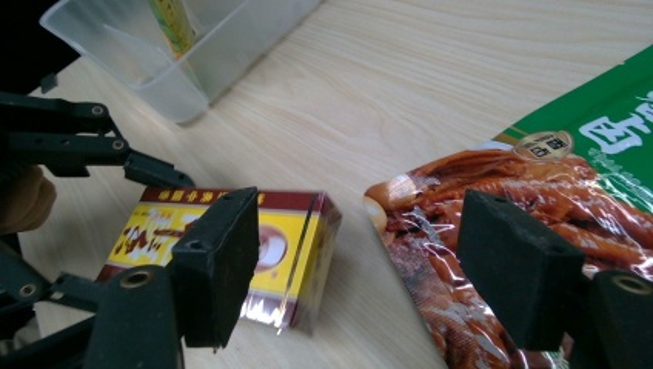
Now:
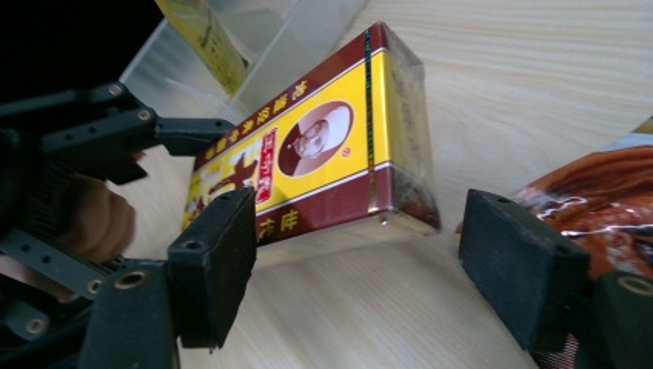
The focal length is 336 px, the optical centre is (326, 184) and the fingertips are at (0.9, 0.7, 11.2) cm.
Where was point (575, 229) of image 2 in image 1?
[446, 198]
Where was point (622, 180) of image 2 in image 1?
[480, 168]
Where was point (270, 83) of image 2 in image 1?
[216, 57]
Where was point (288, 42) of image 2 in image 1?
[241, 21]
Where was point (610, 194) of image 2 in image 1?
[471, 177]
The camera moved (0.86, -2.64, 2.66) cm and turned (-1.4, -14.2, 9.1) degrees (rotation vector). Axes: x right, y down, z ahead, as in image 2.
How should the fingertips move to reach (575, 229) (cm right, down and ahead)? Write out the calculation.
Match in image 1: (446, 198)
Lens distortion: small
Without the rotation = (446, 198) rotated by (1.4, 14.2, -9.1) degrees = (551, 162)
Parallax in y = 162 - 229 = -67 px
Pixels from centre = 162 - 184 = -22 px
Depth = (focal length * move down - pixels from centre * move ahead) / parallax = (336 * (-2.64) - (-22) * 2.66) / (-67) = (-887.04 - (-58.52)) / (-67) = -828.52 / (-67) = 12.4 cm
Right of the camera = (x - centre x) * depth / focal length = (575 - 326) * 12.4 / 336 = 9.2 cm
Down from the camera = (y - centre y) * depth / focal length = (229 - 184) * 12.4 / 336 = 1.7 cm
From the fingertips = (right, down, depth) - fingertips = (9.2, 1.7, 12.4) - (0.9, 0.7, 11.2) = (8.3, 1.0, 1.2) cm
Between the fingers? no
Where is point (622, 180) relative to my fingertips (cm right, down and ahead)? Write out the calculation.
Match in image 1: (480, 168)
Lens distortion: small
Without the rotation = (480, 168) rotated by (1.4, 14.2, -9.1) degrees = (590, 121)
Parallax in y = 121 - 180 = -59 px
Pixels from centre = 121 - 184 = -63 px
Depth = (focal length * move down - pixels from centre * move ahead) / parallax = (336 * (-2.64) - (-63) * 2.66) / (-59) = (-887.04 - (-167.58)) / (-59) = -719.46 / (-59) = 12.2 cm
Right of the camera ~ 10.9 cm
Down from the camera ~ -0.2 cm
From the fingertips = (right, down, depth) - fingertips = (10.9, -0.2, 12.2) - (0.9, 0.7, 11.2) = (10.0, -0.9, 1.0) cm
Between the fingers? no
